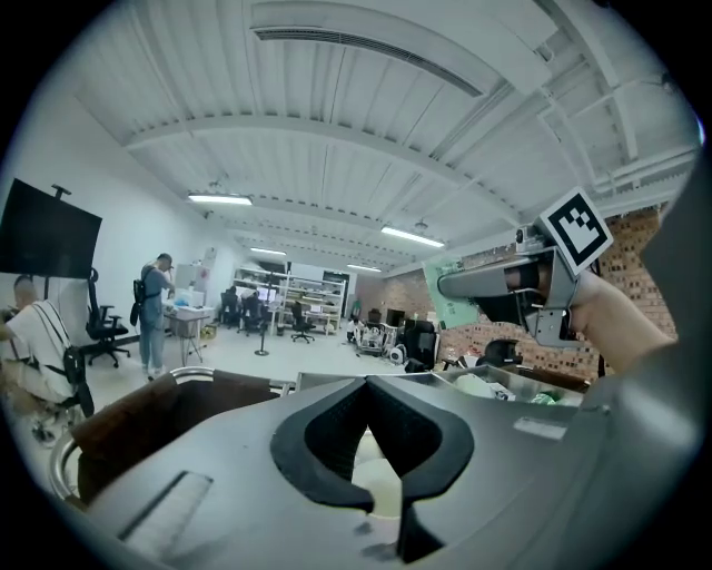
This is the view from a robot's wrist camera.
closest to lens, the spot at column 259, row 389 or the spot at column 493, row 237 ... spot at column 259, row 389
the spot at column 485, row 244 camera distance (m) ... 2.43
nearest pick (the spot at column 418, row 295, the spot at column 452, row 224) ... spot at column 452, row 224
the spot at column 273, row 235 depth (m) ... 3.76
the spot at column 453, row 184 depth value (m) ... 1.53
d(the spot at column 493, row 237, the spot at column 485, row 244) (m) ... 0.18
